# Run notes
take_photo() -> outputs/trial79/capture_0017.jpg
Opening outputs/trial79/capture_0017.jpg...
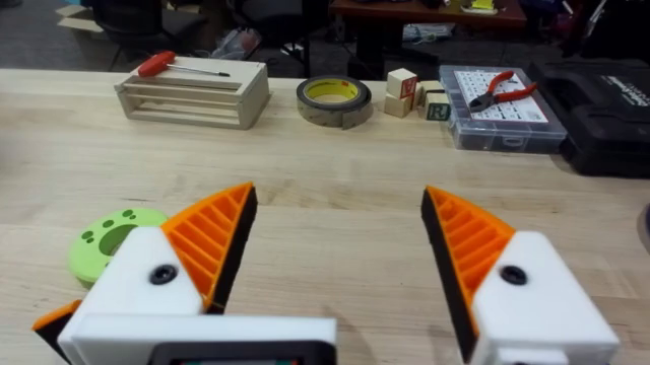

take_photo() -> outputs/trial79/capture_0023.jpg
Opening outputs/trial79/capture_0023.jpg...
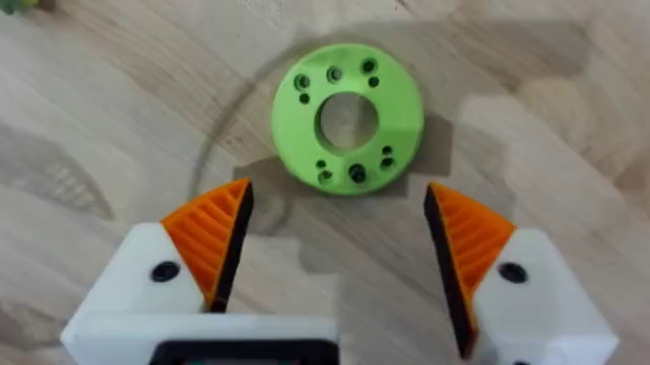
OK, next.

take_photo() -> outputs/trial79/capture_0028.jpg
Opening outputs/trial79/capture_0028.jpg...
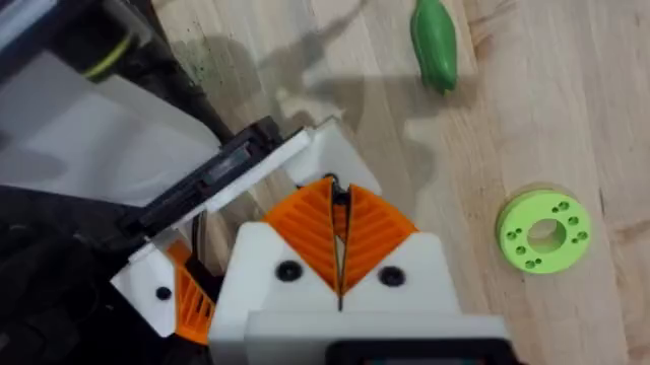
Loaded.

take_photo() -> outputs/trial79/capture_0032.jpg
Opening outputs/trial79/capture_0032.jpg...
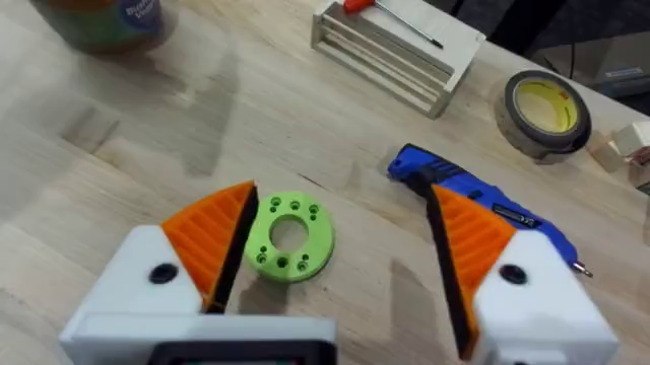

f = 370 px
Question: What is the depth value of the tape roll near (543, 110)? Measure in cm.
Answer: 47.8 centimetres from the camera.

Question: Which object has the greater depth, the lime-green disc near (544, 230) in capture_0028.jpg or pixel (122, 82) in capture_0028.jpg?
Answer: The lime-green disc near (544, 230) in capture_0028.jpg is deeper.

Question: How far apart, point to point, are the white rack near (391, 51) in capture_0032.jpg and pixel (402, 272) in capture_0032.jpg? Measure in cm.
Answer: About 25.3 centimetres apart.

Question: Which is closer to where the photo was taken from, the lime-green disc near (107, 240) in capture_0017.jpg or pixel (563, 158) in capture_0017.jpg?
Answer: Closer: the lime-green disc near (107, 240) in capture_0017.jpg

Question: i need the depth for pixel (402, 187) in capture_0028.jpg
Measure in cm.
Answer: Depth: 39.3 centimetres.

